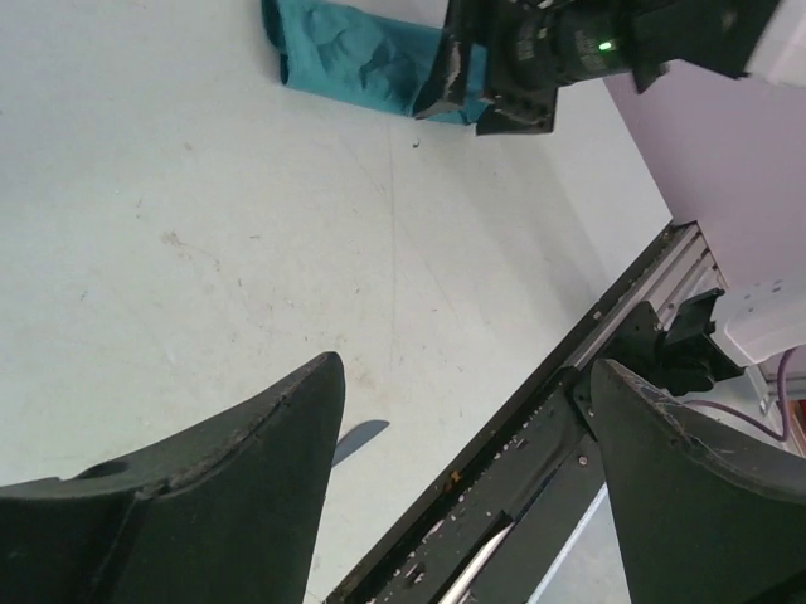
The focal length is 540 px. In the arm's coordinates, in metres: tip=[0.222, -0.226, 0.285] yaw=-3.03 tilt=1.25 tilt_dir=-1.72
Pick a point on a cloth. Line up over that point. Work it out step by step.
Cloth: at (355, 55)
Where the gripper would land: (217, 423)
Offset right in the picture: about 0.069 m
Offset up in the picture: about 0.310 m
Picture right, in the arm's axes = (cos(yaw), sin(yaw)) = (cos(-3.03), sin(-3.03)) = (-0.994, -0.111)
Picture up, in the arm's axes = (-sin(yaw), cos(yaw)) = (0.111, -0.994)
Move = offset right * picture right + offset up * picture up = 0.069 * (-0.994, -0.111) + 0.310 * (0.111, -0.994) = (-0.034, -0.316) m
New position = tip + move = (0.222, -0.226) + (-0.034, -0.316) = (0.188, -0.542) m
Distance to move = sqrt((-0.034)^2 + (-0.316)^2) = 0.318 m
Lined up before the move (within 0.02 m)? 0.318 >= 0.02, so no
